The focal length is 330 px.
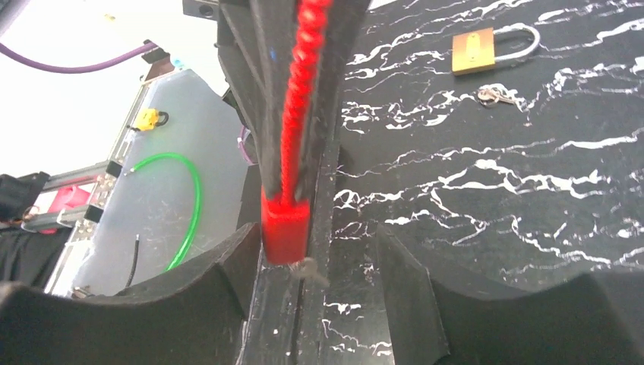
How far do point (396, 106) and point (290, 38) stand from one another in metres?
0.38

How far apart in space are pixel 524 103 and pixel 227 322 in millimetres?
403

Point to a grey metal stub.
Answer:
(307, 268)

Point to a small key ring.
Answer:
(497, 94)

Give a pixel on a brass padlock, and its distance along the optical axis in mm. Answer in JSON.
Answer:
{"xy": [486, 47], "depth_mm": 414}

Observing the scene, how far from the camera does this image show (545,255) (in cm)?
29.8

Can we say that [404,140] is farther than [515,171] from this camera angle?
Yes

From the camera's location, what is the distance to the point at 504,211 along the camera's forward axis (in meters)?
0.33

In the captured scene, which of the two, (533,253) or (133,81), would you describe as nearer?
(533,253)

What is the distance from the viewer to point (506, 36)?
16.84 inches

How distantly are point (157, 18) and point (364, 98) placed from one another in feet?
0.93

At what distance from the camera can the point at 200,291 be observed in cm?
7.7

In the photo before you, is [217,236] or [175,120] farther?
[175,120]

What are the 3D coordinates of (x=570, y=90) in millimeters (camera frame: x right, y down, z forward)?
(272, -104, 357)

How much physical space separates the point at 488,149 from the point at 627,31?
19.6cm

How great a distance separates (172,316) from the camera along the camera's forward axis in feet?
0.20

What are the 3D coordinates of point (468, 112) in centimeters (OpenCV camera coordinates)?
(17.9, -9.0, 40.2)

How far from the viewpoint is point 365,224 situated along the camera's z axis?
1.299 feet

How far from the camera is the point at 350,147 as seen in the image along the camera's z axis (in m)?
0.46

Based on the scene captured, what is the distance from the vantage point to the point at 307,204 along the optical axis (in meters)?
0.12
